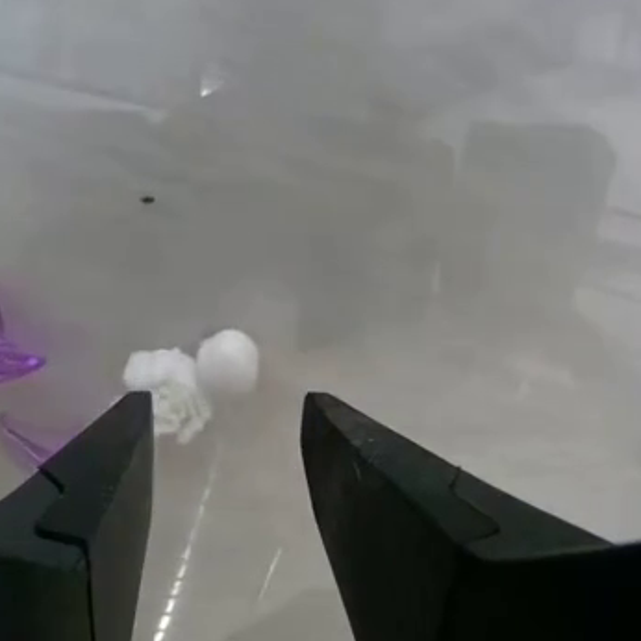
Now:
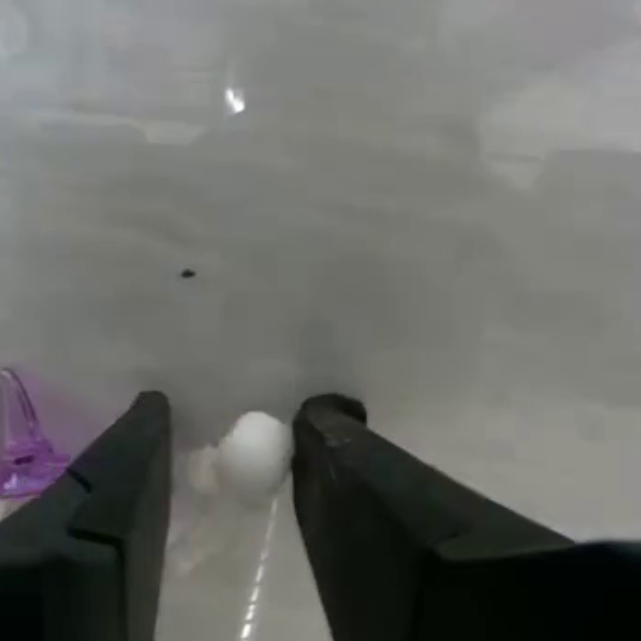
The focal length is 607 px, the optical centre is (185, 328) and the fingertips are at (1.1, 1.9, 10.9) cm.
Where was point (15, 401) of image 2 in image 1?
out of view
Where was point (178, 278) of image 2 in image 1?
[139, 204]
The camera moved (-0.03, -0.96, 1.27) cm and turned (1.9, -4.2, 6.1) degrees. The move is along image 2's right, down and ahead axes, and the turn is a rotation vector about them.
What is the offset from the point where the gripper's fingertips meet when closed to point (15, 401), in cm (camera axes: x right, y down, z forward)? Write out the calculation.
Match in image 1: out of view, so can't triangulate
Depth ~ 10.6 cm
Right of the camera = (x - centre x) * depth / focal length = (15 - 185) * 10.6 / 607 = -3.0 cm
Down from the camera = (y - centre y) * depth / focal length = (401 - 328) * 10.6 / 607 = 1.3 cm
Offset = (right, down, depth) - fingertips = (-3.0, 1.3, 10.6) - (1.1, 1.9, 10.9) = (-4.1, -0.6, -0.3) cm
Between the fingers? maybe
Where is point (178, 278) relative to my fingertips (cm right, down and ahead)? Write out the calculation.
Match in image 1: (139, 204)
Lens distortion: small
Corrected for the turn = (139, 204) rotated by (-1.9, 4.2, -6.1) degrees = (172, 228)
Disparity in y = 228 - 278 = -50 px
Pixels from centre = 228 - 328 = -100 px
Depth = (focal length * move down - pixels from centre * move ahead) / disparity = (607 * (-0.96) - (-100) * 1.27) / (-50) = (-582.72 - (-127)) / (-50) = -455.72 / (-50) = 9.1 cm
Right of the camera = (x - centre x) * depth / focal length = (178 - 185) * 9.1 / 607 = -0.1 cm
Down from the camera = (y - centre y) * depth / focal length = (278 - 328) * 9.1 / 607 = -0.7 cm
Offset = (right, down, depth) - fingertips = (-0.1, -0.7, 9.1) - (1.1, 1.9, 10.9) = (-1.2, -2.6, -1.8) cm
Between the fingers? no
